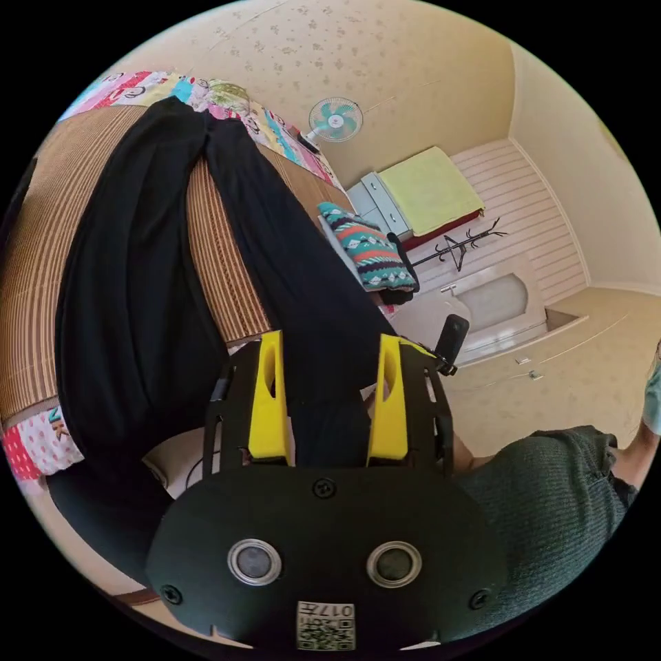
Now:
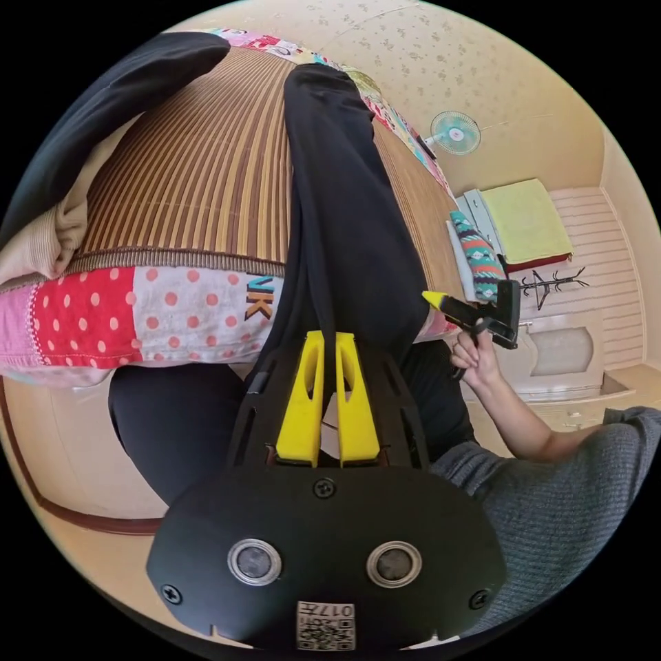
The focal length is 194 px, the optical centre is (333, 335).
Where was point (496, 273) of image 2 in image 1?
[380, 257]
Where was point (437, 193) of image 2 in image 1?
[311, 188]
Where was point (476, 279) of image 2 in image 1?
[359, 269]
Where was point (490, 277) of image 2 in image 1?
[373, 263]
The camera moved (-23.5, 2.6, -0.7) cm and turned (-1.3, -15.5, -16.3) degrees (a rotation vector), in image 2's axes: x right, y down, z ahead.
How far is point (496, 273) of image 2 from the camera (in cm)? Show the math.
In image 1: (380, 257)
Lens distortion: too large to triangulate
Depth by eye ≈ 60.6 cm
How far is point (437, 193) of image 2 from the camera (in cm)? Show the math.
In image 1: (311, 188)
Lens distortion: too large to triangulate
Depth by eye ≈ 73.8 cm
